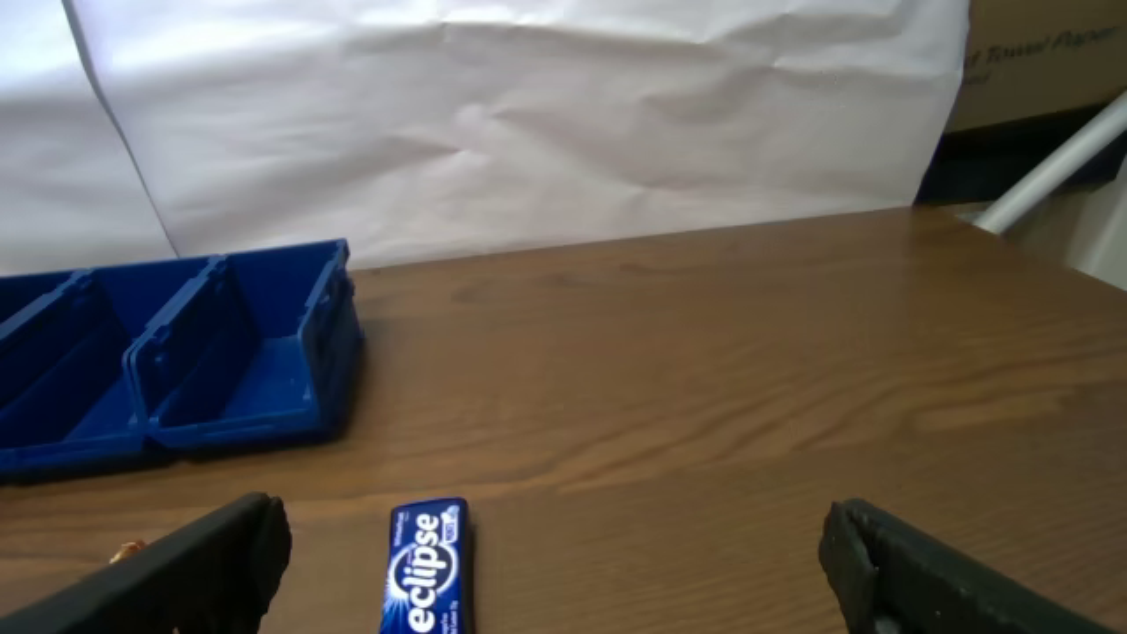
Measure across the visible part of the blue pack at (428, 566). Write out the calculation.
Physical size ≈ 3.7 cm
Edge pixels: (388, 566), (469, 566)
Size in pixels = 469 − 388 = 81 px
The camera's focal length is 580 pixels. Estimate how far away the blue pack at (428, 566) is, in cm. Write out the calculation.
Depth = focal length × physical size / size in pixels = 580 × 3.7 / 81 = 26.5 cm
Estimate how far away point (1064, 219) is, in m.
0.837
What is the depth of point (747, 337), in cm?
45.0
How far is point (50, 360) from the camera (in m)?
0.386
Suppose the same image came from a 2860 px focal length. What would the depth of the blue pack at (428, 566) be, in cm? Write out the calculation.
Depth = focal length × physical size / size in pixels = 2860 × 3.7 / 81 = 130.6 cm
